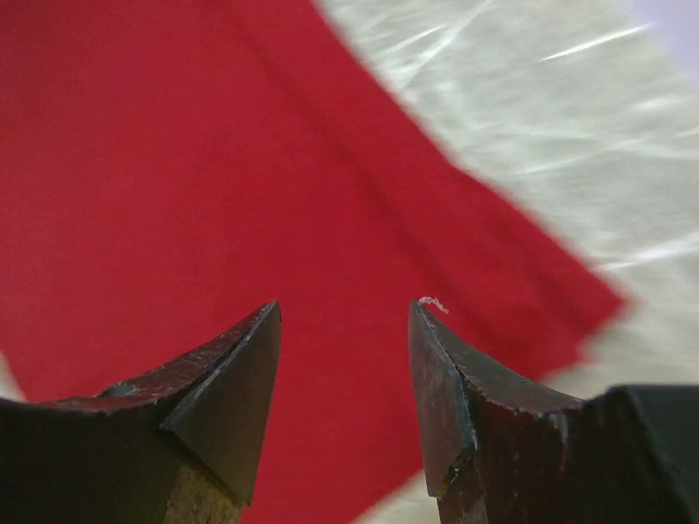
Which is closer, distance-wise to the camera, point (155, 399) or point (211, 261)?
point (155, 399)

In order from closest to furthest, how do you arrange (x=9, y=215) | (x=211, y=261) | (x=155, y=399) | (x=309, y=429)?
(x=155, y=399)
(x=309, y=429)
(x=211, y=261)
(x=9, y=215)

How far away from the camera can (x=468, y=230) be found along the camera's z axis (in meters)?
0.275

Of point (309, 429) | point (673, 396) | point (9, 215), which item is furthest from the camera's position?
point (9, 215)

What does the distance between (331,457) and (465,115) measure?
25.5 centimetres

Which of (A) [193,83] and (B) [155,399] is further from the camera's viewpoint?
(A) [193,83]

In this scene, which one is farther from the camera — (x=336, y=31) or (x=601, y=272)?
(x=336, y=31)

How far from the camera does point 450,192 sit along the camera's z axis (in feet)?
0.929

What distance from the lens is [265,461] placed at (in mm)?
292

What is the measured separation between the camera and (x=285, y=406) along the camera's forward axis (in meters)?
0.295

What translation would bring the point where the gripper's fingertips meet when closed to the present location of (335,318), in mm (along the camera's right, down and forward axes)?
(-10, 22, 149)

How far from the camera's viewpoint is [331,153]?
30.7cm

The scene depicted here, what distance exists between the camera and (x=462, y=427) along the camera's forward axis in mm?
71

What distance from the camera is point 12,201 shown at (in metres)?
0.350

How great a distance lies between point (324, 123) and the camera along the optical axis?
30.5 centimetres

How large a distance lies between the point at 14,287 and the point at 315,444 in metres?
0.271

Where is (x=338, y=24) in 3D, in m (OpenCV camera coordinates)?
(-0.015, -0.182, 0.329)

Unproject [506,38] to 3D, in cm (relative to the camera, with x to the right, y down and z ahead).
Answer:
(10.7, -16.0, 30.8)

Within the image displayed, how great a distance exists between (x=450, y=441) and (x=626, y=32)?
33.4 cm

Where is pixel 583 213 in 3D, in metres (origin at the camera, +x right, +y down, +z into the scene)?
(0.151, -0.031, 0.285)

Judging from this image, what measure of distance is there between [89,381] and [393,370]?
22.9cm

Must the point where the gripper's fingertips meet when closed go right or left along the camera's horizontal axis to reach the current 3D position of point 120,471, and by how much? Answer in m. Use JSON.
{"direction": "left", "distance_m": 0.026}

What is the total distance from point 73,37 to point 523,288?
0.412 meters

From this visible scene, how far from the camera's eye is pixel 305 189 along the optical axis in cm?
31.3

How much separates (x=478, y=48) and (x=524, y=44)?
1.26 inches

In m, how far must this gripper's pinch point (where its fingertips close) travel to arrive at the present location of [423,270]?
0.142

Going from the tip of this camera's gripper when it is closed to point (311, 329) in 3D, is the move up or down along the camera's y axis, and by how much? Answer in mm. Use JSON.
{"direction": "down", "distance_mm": 30}
